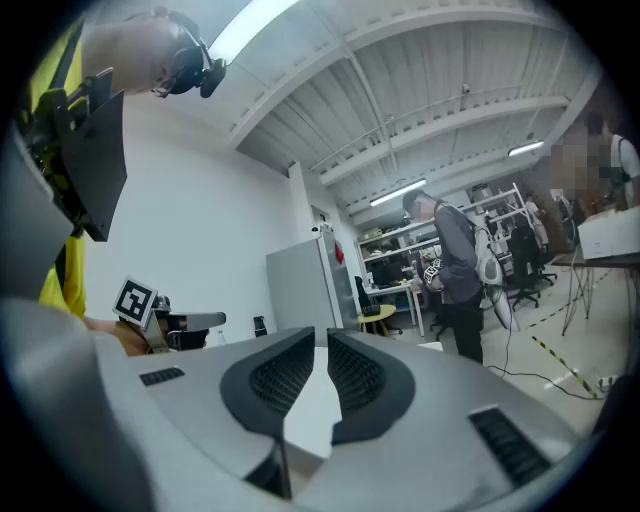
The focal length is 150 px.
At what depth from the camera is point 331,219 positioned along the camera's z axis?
227.9cm

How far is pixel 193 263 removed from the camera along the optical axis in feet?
2.73

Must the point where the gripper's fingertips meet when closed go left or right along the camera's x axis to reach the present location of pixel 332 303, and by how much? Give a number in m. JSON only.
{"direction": "right", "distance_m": 0.080}

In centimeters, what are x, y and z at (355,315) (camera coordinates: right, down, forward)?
(29.6, 52.5, 123.6)

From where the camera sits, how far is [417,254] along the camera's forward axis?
7.654 ft

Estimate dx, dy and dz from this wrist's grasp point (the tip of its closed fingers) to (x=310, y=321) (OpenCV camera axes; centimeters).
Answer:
(-6.8, 41.7, 90.4)

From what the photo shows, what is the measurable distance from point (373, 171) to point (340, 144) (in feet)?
3.19

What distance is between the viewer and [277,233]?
1564 millimetres

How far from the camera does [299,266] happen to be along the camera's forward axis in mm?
1082

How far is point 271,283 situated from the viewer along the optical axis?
1.19 meters

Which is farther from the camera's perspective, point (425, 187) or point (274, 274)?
point (425, 187)

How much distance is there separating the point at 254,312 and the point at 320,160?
7.159 ft

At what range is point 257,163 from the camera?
62.06 inches

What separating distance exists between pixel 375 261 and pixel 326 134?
2.90m

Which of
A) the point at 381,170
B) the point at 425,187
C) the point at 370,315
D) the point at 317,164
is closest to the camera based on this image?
the point at 370,315

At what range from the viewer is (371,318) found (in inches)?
56.46

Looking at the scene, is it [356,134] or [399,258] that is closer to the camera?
[356,134]

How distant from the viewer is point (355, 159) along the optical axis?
6.706ft

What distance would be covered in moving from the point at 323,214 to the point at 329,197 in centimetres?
58.5

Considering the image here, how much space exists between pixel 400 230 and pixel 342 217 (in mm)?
1341

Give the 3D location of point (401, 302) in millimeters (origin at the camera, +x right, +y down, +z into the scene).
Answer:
(1761, 1049, 3013)

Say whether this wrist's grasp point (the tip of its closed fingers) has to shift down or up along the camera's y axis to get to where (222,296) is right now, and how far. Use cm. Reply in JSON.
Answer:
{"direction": "down", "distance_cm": 24.1}

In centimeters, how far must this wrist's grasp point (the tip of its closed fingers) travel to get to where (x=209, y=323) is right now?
23.3

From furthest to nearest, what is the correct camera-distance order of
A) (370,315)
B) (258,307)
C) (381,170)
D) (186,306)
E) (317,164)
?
(381,170)
(317,164)
(370,315)
(258,307)
(186,306)

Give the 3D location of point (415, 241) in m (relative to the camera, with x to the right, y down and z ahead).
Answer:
(2.212, -0.310, 3.211)

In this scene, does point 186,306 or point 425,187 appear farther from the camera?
point 425,187

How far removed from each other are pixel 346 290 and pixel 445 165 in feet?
11.53
